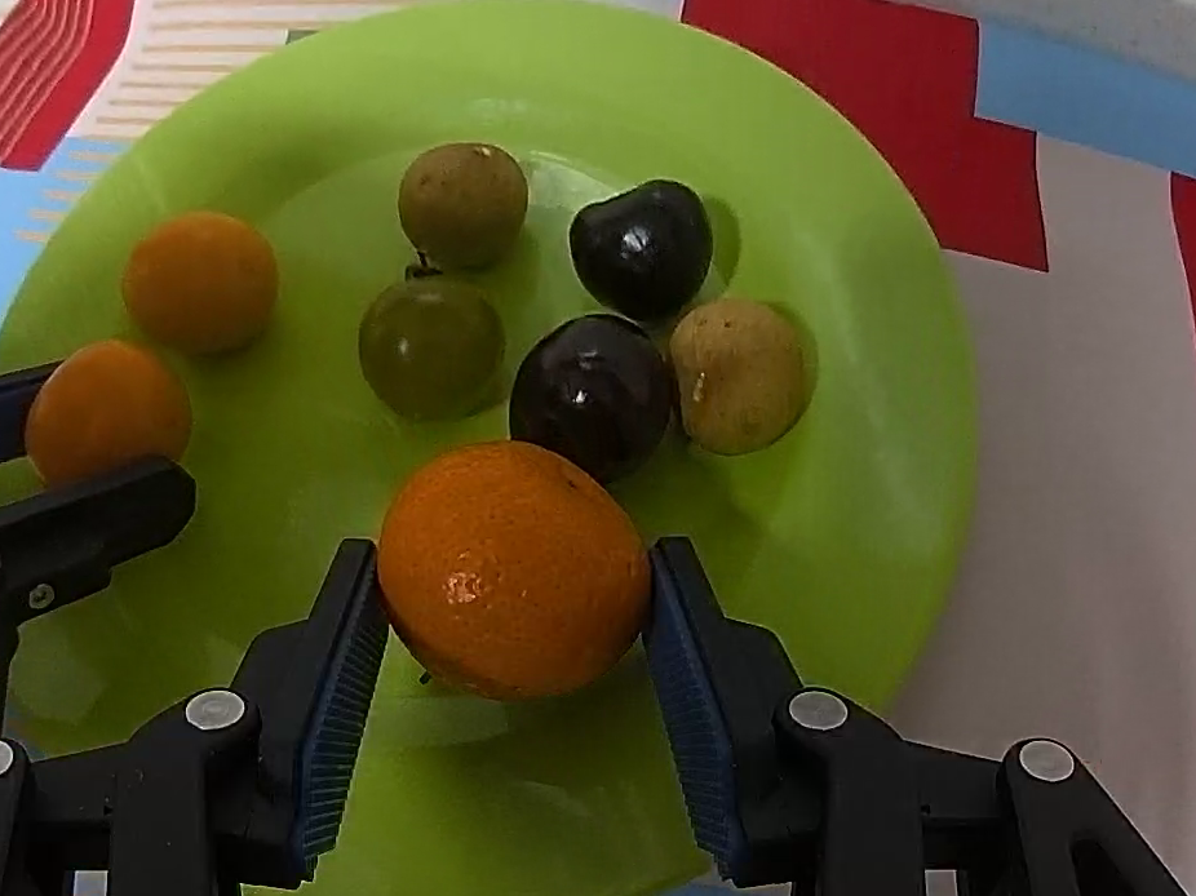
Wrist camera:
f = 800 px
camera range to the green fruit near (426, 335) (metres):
0.148
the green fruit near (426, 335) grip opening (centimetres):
2.8
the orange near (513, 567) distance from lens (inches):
4.0
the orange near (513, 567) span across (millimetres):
38
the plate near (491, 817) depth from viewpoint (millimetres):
112
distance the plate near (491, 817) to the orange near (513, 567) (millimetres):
47
